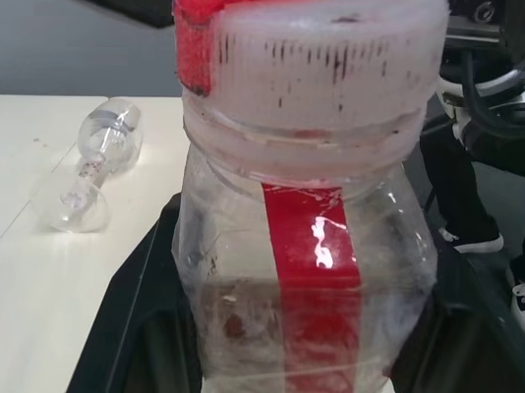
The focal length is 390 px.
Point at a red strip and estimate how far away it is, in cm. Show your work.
Pixel: (314, 251)
Edges: (280, 292), (360, 282)
Size in pixels = sqrt((360 - 280)^2 + (292 - 282)^2) = 81 px
Real size: about 1.2 cm
Distance = focal length * real size / size in pixels = 390 * 1.2 / 81 = 5.8 cm
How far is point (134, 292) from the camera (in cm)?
6.1
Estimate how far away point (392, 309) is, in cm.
6.0
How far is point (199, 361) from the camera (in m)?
0.066
